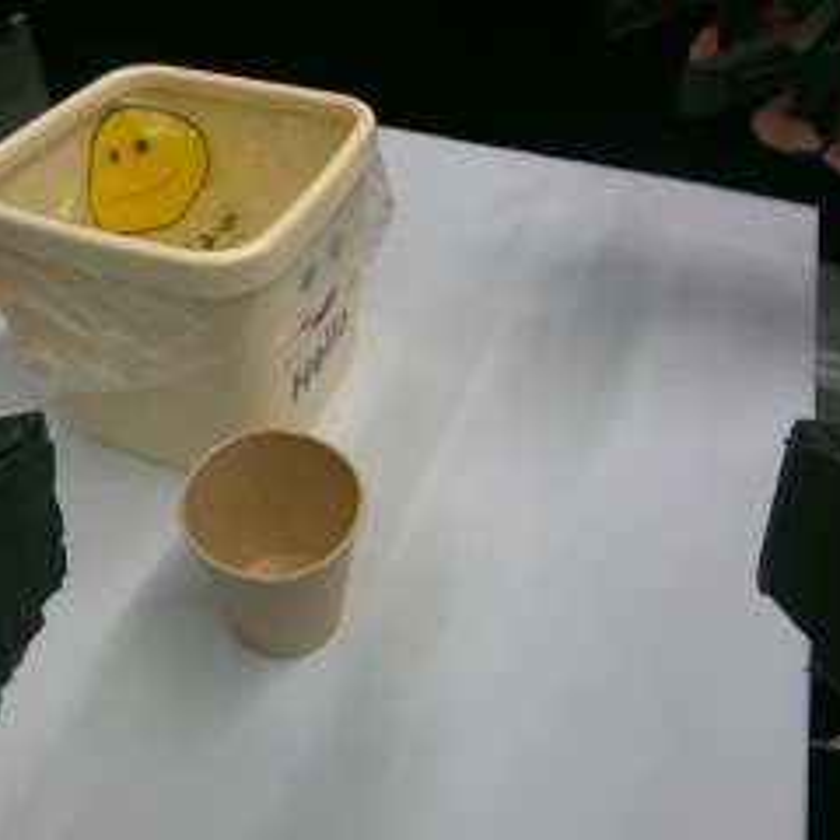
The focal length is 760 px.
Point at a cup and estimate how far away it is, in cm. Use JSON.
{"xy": [274, 491], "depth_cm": 34.2}
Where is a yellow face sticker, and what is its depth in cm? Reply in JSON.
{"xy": [152, 155], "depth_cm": 43.1}
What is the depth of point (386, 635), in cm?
34.3
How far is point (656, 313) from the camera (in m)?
0.493
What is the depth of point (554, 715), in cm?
31.6
